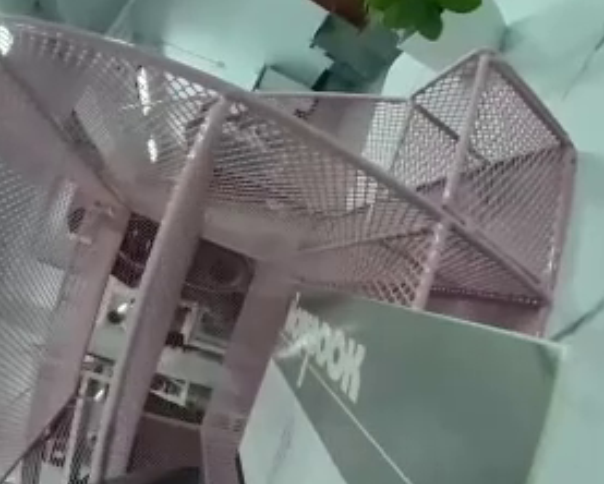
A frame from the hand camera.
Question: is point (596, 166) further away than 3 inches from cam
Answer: Yes.

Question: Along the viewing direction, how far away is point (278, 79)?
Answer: Somewhere near 3.94 metres.

